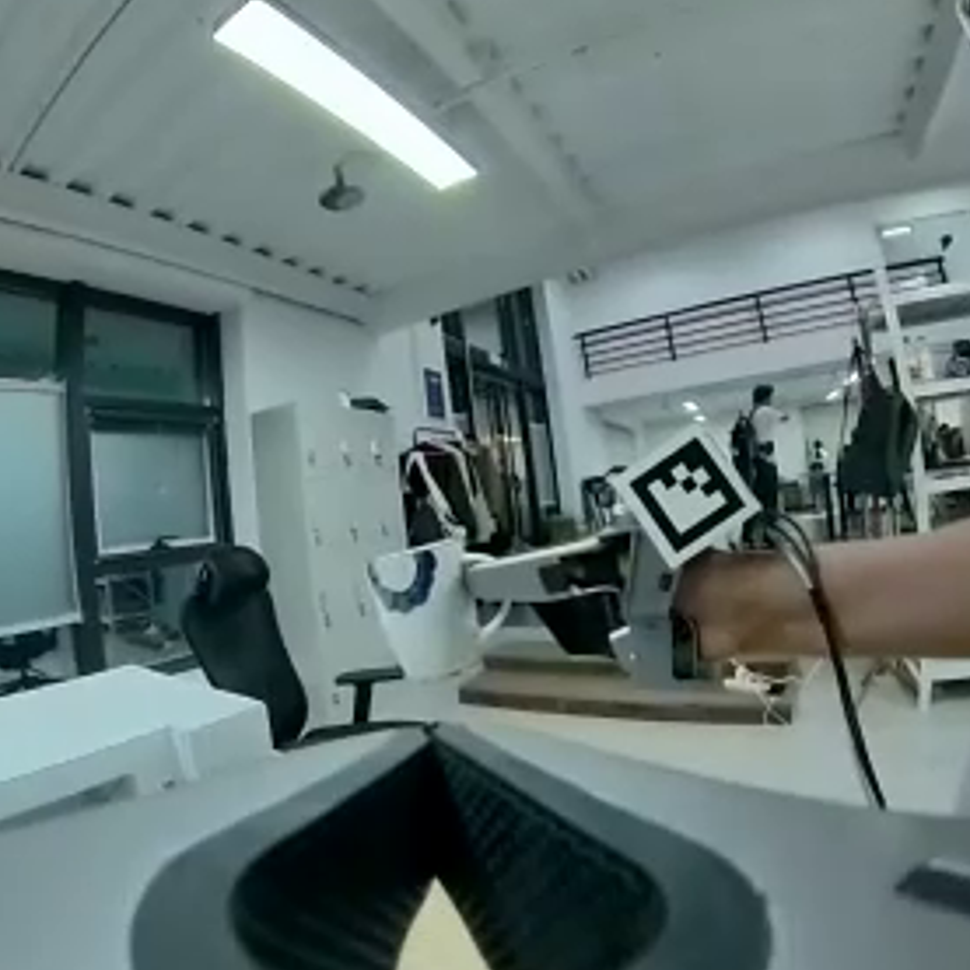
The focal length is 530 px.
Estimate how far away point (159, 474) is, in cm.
291.8
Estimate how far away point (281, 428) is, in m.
2.923
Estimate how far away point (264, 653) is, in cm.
156.1
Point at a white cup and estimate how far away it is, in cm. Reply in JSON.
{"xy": [418, 586], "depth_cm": 35.9}
